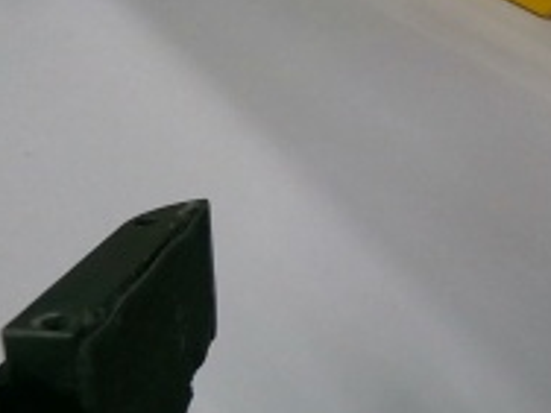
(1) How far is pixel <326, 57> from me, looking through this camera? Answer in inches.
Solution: approximately 9.9 inches
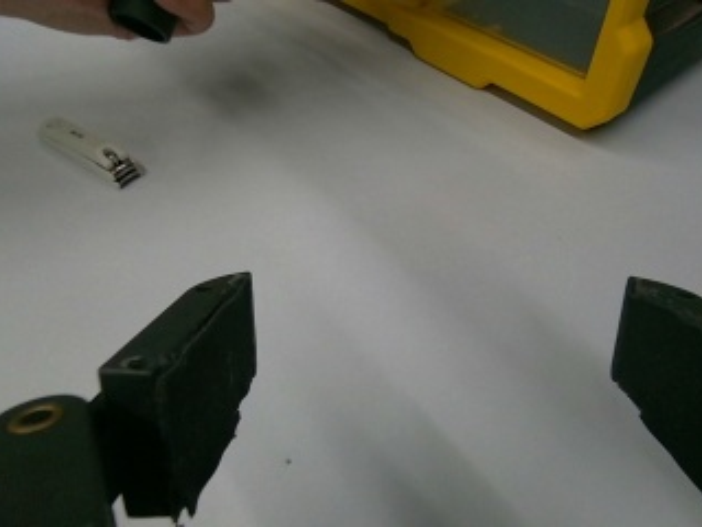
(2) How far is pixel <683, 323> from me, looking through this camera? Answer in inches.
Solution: approximately 2.9 inches
